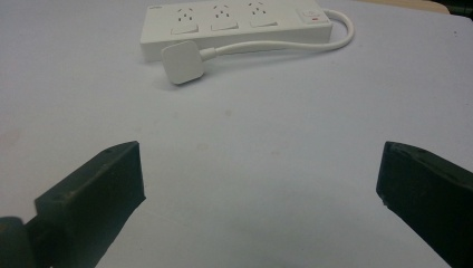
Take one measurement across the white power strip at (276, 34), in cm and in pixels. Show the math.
True size ≈ 25.0 cm
Opposite edges: (141, 46), (353, 28)
Size in the image = √((353 − 141)² + (46 − 28)²) = 213 px
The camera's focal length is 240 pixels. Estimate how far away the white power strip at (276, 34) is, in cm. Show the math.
Distance = focal length × true size ÷ size in the image = 240 × 25.0 ÷ 213 = 28.2 cm
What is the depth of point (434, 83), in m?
0.24
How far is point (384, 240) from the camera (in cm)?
14.9
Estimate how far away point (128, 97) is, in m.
0.24
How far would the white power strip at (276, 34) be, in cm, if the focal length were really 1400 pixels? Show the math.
Distance = focal length × true size ÷ size in the image = 1400 × 25.0 ÷ 213 = 164.3 cm
